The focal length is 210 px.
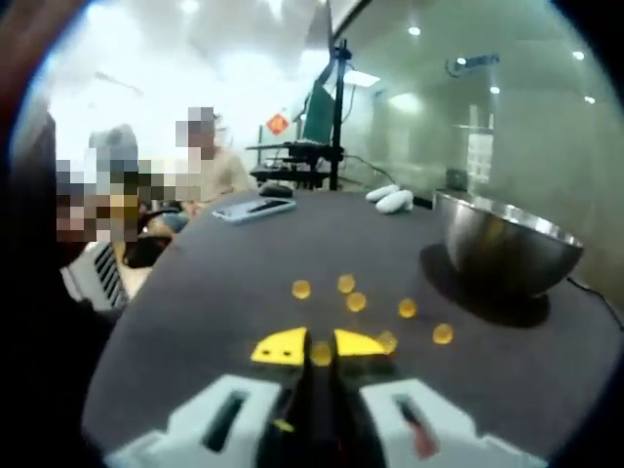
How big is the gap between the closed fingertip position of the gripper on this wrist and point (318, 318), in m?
0.021

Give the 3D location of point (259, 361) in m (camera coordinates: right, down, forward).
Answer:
(-0.025, 0.051, 0.070)

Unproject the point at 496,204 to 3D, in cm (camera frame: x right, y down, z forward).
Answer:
(26.1, -4.8, 22.0)

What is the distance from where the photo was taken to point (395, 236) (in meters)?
0.313

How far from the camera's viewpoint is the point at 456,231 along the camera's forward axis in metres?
0.150

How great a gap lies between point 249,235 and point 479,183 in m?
0.637

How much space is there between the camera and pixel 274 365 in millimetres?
68

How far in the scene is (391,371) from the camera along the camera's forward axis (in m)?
0.063

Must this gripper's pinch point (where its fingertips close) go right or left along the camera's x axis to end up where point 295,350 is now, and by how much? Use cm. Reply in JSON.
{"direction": "left", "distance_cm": 2.2}

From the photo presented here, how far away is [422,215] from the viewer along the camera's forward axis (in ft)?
1.530

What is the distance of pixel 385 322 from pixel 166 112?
12.175 feet

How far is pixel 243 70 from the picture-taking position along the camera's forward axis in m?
2.170

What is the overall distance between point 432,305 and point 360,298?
6.8 cm

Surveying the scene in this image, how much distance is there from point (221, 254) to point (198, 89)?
11.403 feet

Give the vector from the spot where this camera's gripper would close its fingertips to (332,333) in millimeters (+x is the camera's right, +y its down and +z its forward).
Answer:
(-3, 11, 1)

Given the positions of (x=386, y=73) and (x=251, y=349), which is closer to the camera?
(x=251, y=349)

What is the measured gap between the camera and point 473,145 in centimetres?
46.3

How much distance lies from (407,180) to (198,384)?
3.130 ft

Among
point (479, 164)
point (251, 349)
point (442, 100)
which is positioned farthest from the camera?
point (442, 100)

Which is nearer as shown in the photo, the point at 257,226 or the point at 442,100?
the point at 257,226

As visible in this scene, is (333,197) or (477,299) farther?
(333,197)

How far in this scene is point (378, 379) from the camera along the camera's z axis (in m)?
0.060

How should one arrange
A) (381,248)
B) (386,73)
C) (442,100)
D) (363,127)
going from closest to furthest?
(381,248)
(442,100)
(386,73)
(363,127)

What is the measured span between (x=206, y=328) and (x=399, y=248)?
9.77 inches

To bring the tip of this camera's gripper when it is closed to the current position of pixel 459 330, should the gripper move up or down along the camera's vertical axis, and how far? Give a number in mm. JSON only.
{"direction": "down", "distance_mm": 20}

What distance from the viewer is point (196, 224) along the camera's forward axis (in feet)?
1.011

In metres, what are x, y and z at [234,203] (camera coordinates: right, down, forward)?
(-0.205, -0.078, 0.452)
